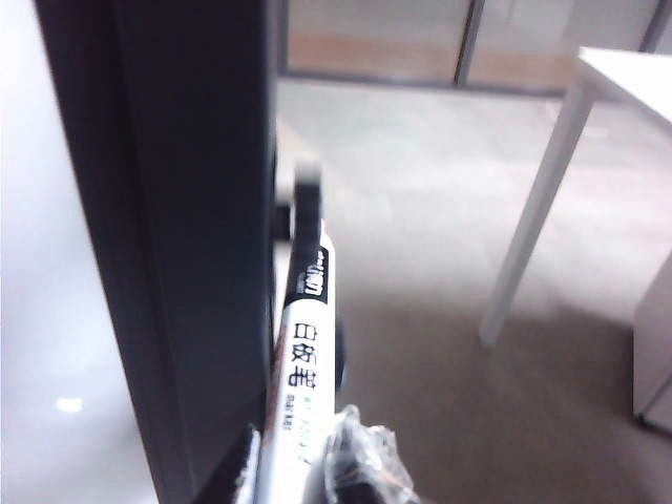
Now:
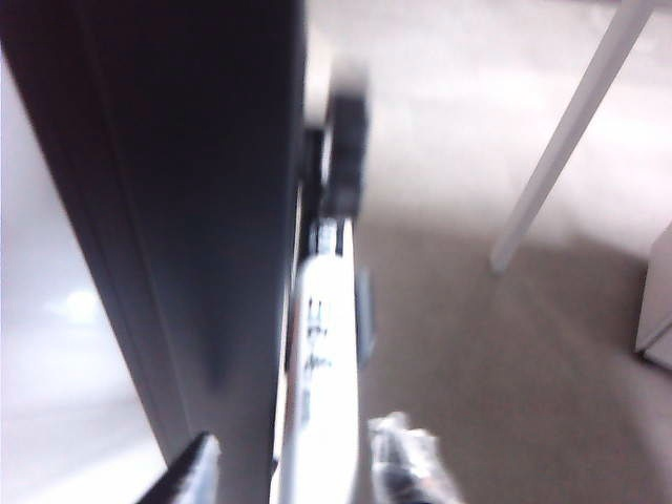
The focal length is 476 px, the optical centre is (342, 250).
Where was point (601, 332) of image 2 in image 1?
[597, 400]
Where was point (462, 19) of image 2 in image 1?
[429, 120]
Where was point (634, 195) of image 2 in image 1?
[608, 266]
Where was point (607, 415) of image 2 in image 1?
[615, 486]
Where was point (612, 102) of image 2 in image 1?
[575, 183]
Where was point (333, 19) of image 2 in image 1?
[312, 126]
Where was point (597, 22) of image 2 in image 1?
[552, 115]
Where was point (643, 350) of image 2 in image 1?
[641, 415]
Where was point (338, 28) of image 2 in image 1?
[317, 134]
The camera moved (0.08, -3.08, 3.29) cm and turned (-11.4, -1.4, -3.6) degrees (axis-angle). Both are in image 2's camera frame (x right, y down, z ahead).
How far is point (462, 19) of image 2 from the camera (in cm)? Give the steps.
Same point in image 1: (429, 120)
Lens distortion: small
With the camera's turn undone = (429, 120) rotated by (11.4, 1.4, 3.6) degrees = (460, 17)
Disparity in x = 460 − 462 = -2 px, too small to triangulate
Depth ≈ 231.1 cm
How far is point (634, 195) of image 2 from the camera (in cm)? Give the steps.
Same point in image 1: (608, 266)
Lens distortion: small
With the camera's turn undone = (608, 266) rotated by (11.4, 1.4, 3.6) degrees = (628, 188)
Disparity in y = 188 − 195 = -7 px, too small to triangulate
Depth ≈ 155.8 cm
